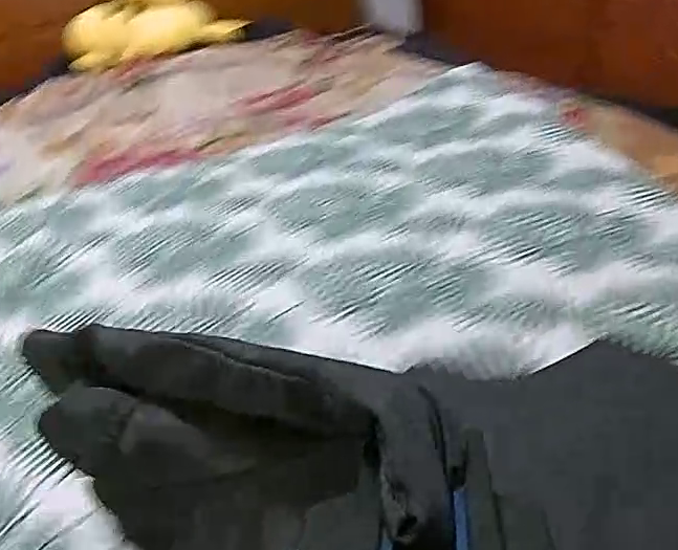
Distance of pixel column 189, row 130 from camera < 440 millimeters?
No
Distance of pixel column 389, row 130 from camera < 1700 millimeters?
Yes
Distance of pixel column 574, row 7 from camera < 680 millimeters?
No
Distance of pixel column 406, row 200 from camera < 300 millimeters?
No
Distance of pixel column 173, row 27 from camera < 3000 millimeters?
Yes
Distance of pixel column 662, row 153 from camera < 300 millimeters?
No
